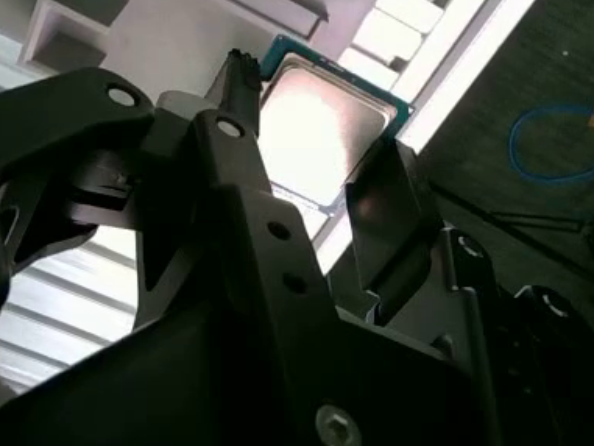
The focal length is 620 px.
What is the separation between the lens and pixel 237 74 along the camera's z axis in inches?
5.48

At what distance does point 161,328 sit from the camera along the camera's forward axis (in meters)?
0.08

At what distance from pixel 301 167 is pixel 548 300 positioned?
2.66 inches

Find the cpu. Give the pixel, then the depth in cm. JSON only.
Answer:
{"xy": [329, 111], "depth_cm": 15.2}

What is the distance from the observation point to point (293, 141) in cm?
15.6

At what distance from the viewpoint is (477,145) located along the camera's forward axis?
1326mm

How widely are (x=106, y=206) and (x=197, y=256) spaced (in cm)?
2.5

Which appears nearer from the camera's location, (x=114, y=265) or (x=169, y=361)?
(x=169, y=361)

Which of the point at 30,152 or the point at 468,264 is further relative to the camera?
the point at 468,264

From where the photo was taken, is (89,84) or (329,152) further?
(329,152)

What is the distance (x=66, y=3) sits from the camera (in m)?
0.26

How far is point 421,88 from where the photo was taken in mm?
333

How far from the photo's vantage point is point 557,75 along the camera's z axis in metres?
1.23

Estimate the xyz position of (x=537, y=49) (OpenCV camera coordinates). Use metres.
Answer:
(0.468, -0.339, 1.195)

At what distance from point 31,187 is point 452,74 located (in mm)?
276

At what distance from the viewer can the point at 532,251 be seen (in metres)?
1.47

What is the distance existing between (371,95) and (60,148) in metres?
0.08

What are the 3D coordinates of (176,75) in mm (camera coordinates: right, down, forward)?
(-64, -78, 321)
